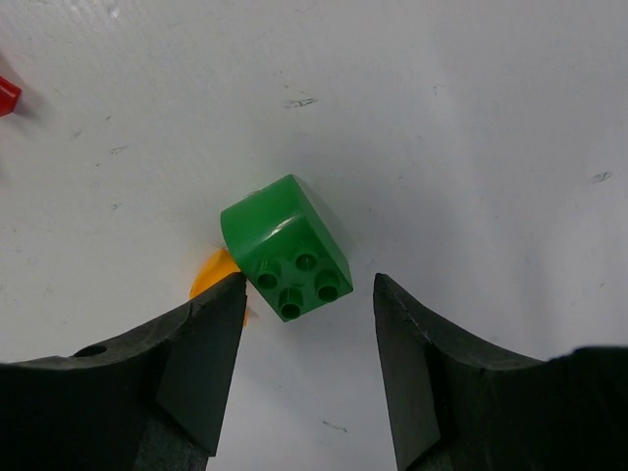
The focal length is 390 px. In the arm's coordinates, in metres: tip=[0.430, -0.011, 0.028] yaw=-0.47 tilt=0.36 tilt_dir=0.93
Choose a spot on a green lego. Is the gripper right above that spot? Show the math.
Green lego: at (287, 246)
Spot straight below the gripper: (308, 281)
Gap right in the image ≈ -0.006 m
Gap up in the image ≈ 0.021 m
Image right, in the arm's axes = (cos(yaw), sin(yaw)) = (cos(-0.47), sin(-0.47)) = (0.892, -0.453)
Image up, in the arm's axes = (-sin(yaw), cos(yaw)) = (0.453, 0.892)
Move = gap right · image right + gap up · image up = -0.006 · (0.892, -0.453) + 0.021 · (0.453, 0.892) = (0.004, 0.021) m
Target = tip + move = (0.430, -0.011) + (0.004, 0.021) = (0.434, 0.010) m
Length of the move = √(0.004² + 0.021²) = 0.021 m
Lined up (within 0.02 m)? 0.021 ≥ 0.02, so no
